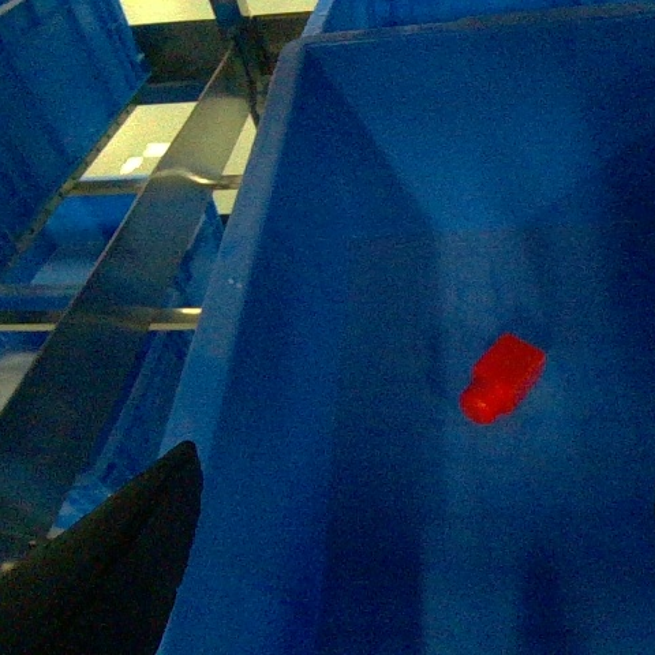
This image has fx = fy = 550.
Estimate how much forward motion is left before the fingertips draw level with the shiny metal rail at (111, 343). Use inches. 12.4 in.
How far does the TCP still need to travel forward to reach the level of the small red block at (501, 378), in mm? 210 mm.
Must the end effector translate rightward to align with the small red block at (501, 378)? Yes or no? Yes.
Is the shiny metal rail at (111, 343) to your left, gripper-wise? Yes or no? Yes.
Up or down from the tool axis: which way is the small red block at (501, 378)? Down.
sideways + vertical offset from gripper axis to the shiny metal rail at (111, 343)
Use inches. Left by 9.3 in; down by 6.5 in.
